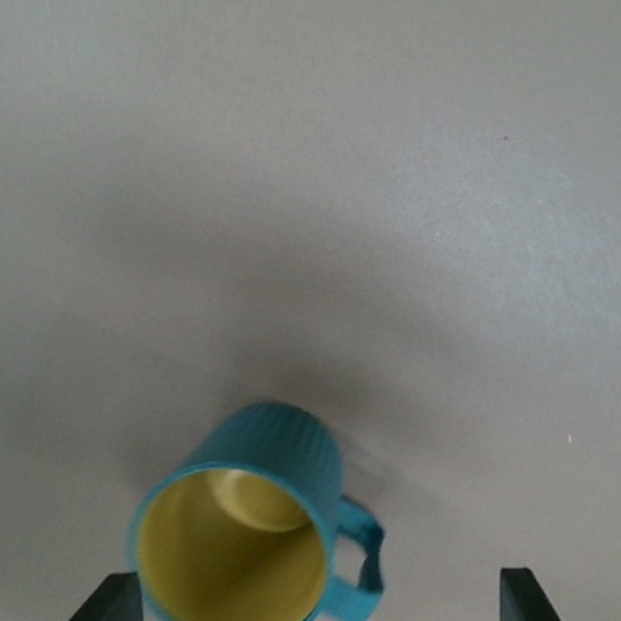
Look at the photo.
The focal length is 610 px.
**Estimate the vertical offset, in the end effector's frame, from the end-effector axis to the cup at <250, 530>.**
Down by 2.0 inches

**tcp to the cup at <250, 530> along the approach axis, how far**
6.1 inches

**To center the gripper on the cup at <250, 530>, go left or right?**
Left

